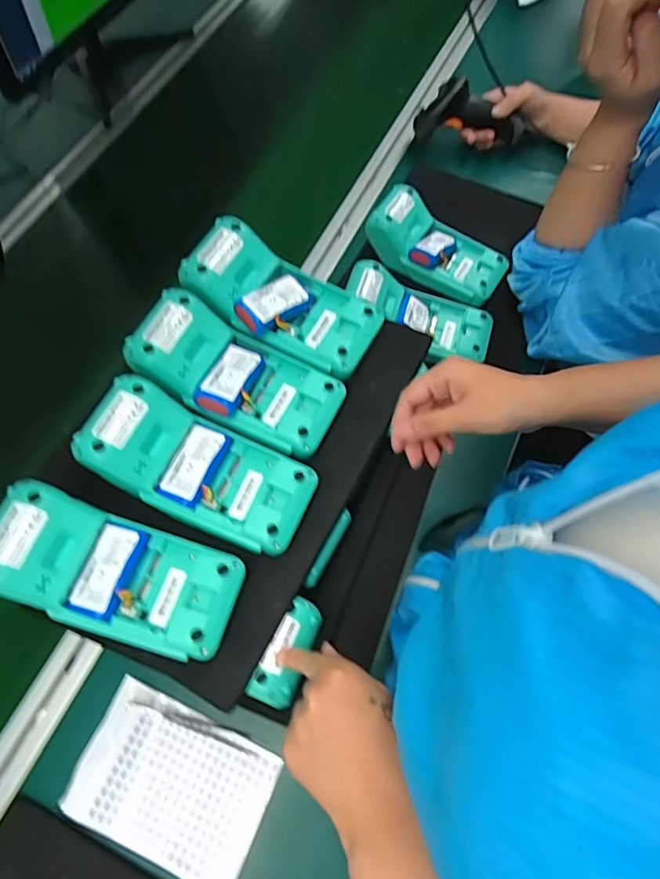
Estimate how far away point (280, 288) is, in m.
0.442
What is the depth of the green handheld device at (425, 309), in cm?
60.3
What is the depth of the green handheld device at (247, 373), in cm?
43.3
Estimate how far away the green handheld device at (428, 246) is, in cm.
64.9
